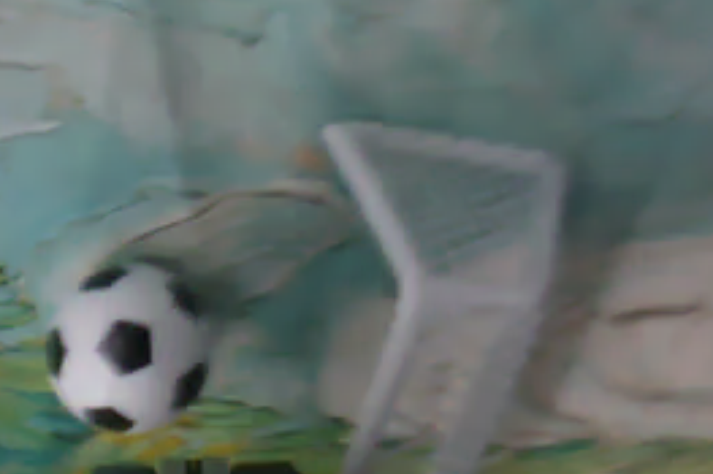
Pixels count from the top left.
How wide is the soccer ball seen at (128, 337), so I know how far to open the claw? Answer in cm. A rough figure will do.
Close to 4 cm.
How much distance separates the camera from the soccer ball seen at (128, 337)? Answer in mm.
The soccer ball seen at (128, 337) sits about 255 mm away.
